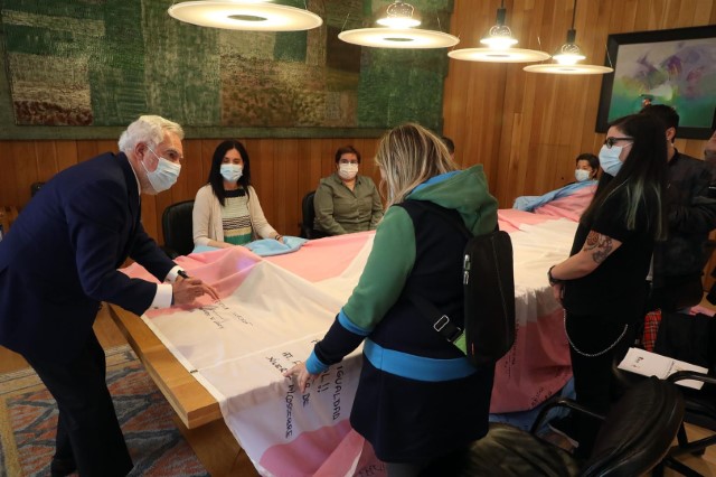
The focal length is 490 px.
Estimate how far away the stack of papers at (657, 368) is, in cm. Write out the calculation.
Endpoints: (621, 360), (704, 383)
Physical span ≈ 35.1 cm
Span in pixels = sqrt((704 - 621)^2 + (383 - 360)^2) = 86 px
Depth = focal length * physical span / span in pixels = 490 * 35.1 / 86 = 200.0 cm
